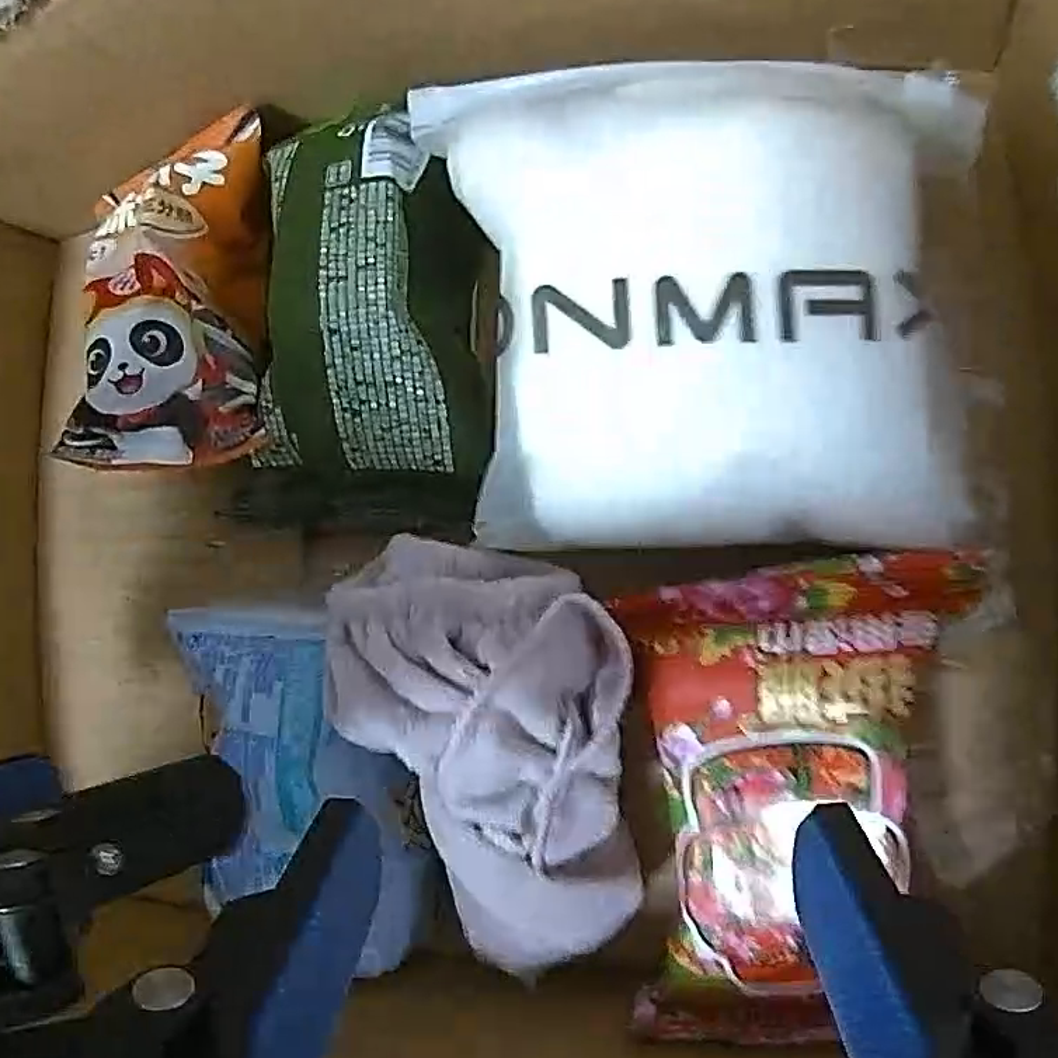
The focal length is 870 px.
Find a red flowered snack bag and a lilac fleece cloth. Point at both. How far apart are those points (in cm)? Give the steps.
Red flowered snack bag: pixel (780, 679), depth ≈ 17.0 cm
Lilac fleece cloth: pixel (476, 665), depth ≈ 17.2 cm
Difference across the image ≈ 6.1 cm
Depth difference = 17.2 - 17.0 = 0.2 cm
Straight-line distance = √(difference across the image² + depth difference²) = √(6.1² + 0.2²) = 6.1 cm
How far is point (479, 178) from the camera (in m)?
0.164
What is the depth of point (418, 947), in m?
0.219
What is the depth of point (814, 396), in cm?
15.0
